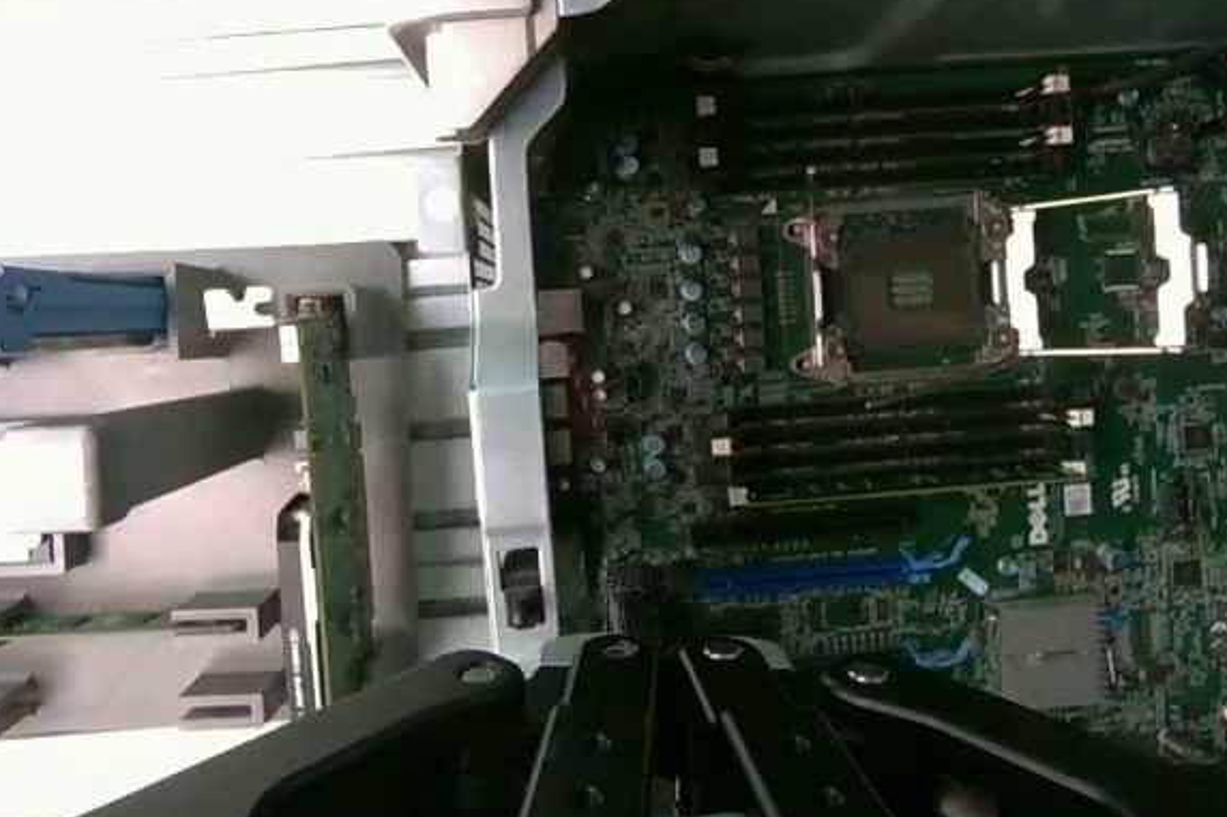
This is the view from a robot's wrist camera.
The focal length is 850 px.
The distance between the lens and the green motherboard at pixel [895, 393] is 14 inches.
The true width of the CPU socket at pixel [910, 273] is 3 inches.
